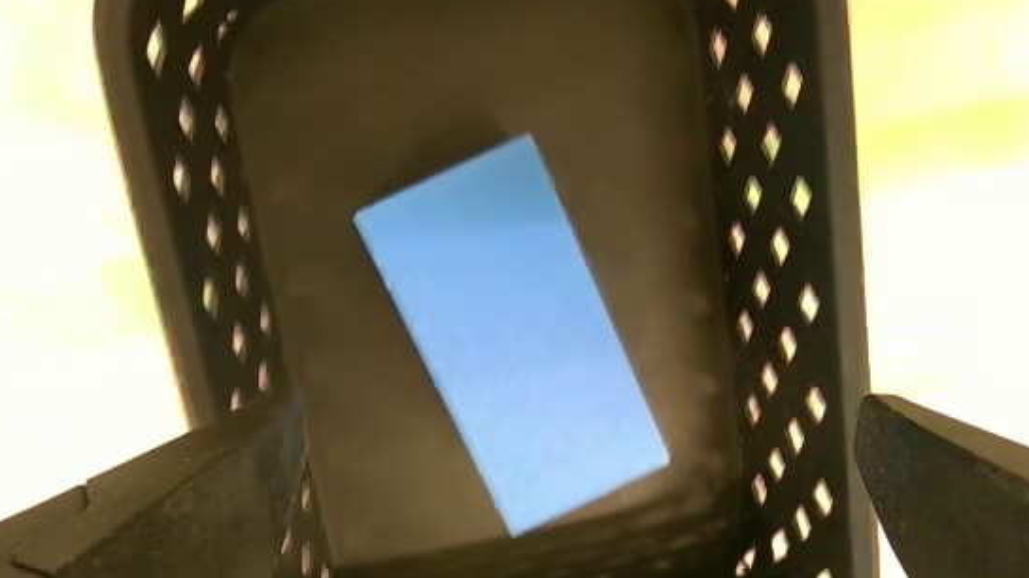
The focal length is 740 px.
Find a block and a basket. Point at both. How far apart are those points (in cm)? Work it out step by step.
Block: at (510, 333), depth ≈ 15.8 cm
Basket: at (818, 316), depth ≈ 16.2 cm
Difference across the image ≈ 6.8 cm
Depth difference = 16.2 − 15.8 = 0.4 cm
Straight-line distance = √(difference across the image² + depth difference²) = √(6.8² + 0.4²) = 6.8 cm
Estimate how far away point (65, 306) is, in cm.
18.9
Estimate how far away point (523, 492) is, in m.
0.165
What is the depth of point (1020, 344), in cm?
22.5
